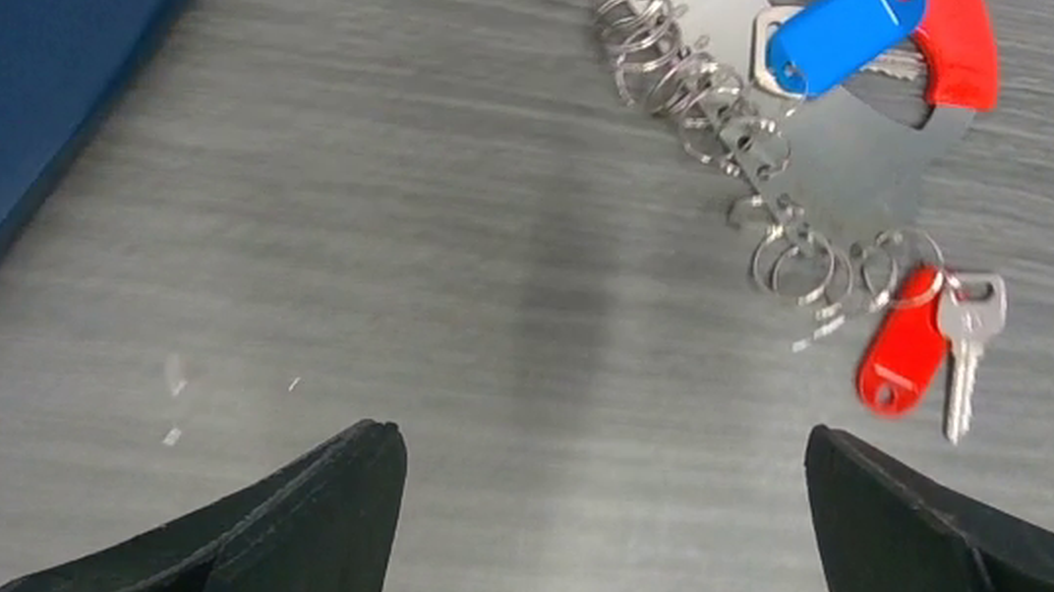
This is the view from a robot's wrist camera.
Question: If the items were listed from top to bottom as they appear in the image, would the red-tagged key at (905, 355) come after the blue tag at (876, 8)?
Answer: yes

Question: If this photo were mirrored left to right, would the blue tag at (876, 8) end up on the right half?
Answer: no

